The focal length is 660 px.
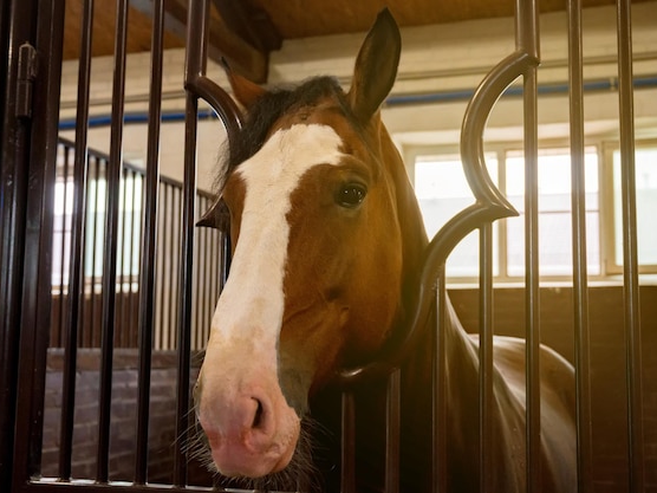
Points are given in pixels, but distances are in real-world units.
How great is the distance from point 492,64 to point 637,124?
1.18m

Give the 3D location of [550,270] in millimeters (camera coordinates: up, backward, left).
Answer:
(-180, -4998, -1688)

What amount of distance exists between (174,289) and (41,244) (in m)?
4.52

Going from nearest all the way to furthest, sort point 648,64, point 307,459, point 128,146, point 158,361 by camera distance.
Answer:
point 307,459, point 158,361, point 648,64, point 128,146

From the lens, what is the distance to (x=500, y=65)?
0.85 metres

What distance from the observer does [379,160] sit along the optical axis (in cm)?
109

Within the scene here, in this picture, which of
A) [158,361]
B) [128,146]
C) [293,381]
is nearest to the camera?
[293,381]

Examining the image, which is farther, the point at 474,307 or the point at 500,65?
the point at 474,307

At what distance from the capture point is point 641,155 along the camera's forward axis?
16.2 ft

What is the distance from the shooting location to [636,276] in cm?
78

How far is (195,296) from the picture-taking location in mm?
4686

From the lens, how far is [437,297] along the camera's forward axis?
0.89 m

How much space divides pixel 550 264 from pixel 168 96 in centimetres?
339

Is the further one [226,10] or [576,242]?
[226,10]

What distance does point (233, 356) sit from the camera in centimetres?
75

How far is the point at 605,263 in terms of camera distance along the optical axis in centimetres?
494

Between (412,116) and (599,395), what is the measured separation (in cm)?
252

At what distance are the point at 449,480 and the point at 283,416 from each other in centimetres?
54

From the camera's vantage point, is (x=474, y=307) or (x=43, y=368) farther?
(x=474, y=307)

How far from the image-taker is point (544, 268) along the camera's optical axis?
5.07m

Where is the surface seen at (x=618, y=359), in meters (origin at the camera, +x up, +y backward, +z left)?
(-0.73, -4.19, -1.86)

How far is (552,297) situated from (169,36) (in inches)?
139

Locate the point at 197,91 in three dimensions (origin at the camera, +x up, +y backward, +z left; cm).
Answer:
(22, -96, 19)
